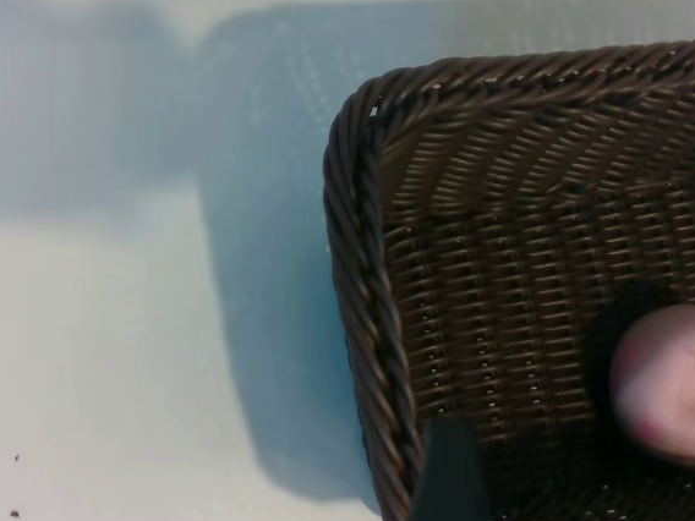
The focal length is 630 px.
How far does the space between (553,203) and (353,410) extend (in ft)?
0.40

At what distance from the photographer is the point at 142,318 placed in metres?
0.25

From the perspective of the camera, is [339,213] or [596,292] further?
[596,292]

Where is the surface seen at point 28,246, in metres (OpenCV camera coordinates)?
(-0.118, -0.005, 0.239)

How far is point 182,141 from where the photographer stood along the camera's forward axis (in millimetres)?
259

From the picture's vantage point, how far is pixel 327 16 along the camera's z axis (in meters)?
0.28

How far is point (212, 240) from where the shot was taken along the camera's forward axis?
259 millimetres

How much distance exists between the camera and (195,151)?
0.855 ft

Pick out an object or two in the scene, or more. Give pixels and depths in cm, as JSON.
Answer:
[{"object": "peach", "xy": [680, 384], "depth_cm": 25.0}]

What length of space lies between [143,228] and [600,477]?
0.22 meters

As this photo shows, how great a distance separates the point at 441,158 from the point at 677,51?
3.47 inches

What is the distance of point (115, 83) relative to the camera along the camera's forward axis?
254 millimetres

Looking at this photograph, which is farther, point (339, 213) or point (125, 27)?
point (125, 27)

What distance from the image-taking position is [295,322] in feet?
0.87

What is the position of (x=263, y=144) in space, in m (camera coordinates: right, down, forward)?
(-0.036, -0.049, 0.269)

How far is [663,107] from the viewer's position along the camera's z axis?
0.23 m

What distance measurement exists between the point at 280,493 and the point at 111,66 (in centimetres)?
18.4

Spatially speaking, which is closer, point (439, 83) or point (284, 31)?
point (439, 83)
